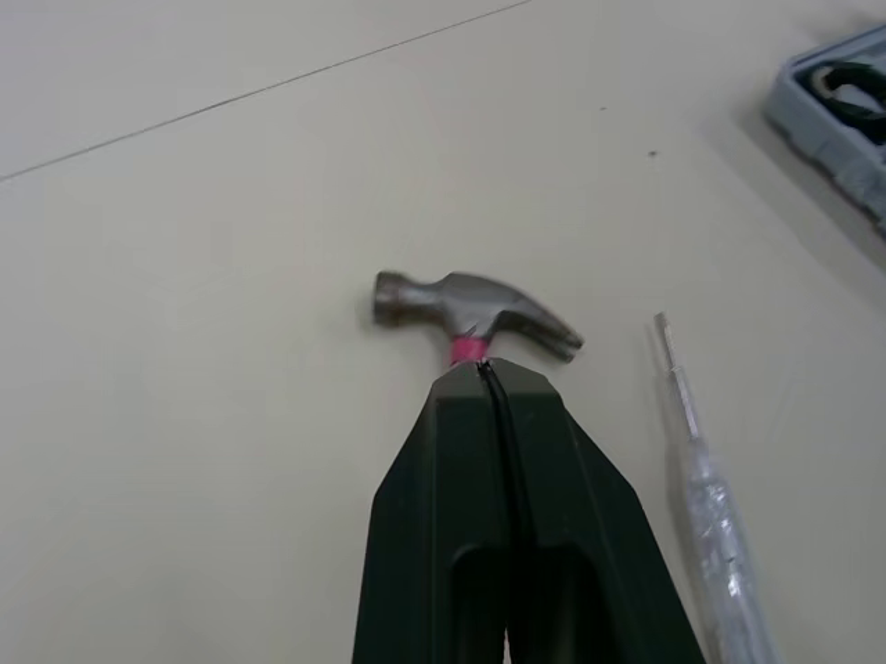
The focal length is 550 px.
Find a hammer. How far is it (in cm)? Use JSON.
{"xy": [468, 305], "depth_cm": 18.3}
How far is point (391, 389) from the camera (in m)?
0.184
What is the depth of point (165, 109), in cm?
24.7
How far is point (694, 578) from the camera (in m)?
0.156
